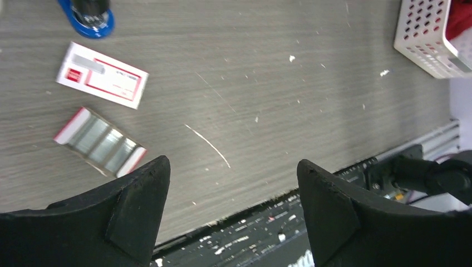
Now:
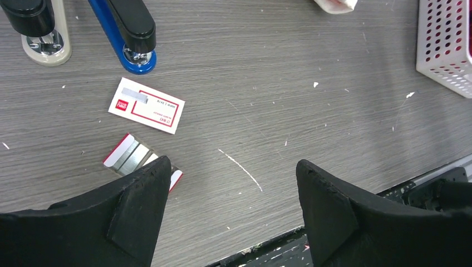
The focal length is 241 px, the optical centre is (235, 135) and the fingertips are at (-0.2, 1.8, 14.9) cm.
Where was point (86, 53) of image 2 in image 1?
[25, 9]
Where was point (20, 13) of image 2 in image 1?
out of view
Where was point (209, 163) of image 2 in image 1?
[174, 139]
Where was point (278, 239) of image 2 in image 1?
[244, 212]
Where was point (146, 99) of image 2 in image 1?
[103, 69]
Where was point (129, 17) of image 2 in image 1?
out of view
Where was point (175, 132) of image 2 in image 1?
[137, 106]
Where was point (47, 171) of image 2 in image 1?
out of view
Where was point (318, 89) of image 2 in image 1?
[294, 64]
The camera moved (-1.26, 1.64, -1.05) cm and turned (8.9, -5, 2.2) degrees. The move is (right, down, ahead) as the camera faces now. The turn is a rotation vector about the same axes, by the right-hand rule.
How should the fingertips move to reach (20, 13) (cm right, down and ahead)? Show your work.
Same point in image 1: out of view, so can't triangulate
Depth by eye ≈ 16.7 cm
Right of the camera ≈ -15.1 cm
Down from the camera ≈ -8.5 cm
Offset = (right, down, depth) − fingertips = (-15.1, -8.5, 16.7) − (-0.2, 1.8, 14.9) = (-14.9, -10.3, 1.8) cm
Between the fingers? no
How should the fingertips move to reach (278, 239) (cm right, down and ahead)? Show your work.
Same point in image 1: (244, 212)
Lens distortion: small
Without the rotation = (244, 212) rotated by (-8.9, 5, -2.2) degrees = (270, 256)
Shift in y = 256 − 239 = 17 px
Pixels from centre = 256 − 135 = 121 px
Depth = (focal length × move down − pixels from centre × move ahead) / shift = (241 × 1.64 − 121 × (-1.05)) / 17 = (395.24 − (-127.05)) / 17 = 522.29 / 17 = 30.7 cm
Right of the camera ≈ 5.5 cm
Down from the camera ≈ 13.4 cm
Offset = (right, down, depth) − fingertips = (5.5, 13.4, 30.7) − (-0.2, 1.8, 14.9) = (5.7, 11.6, 15.8) cm
Between the fingers? no
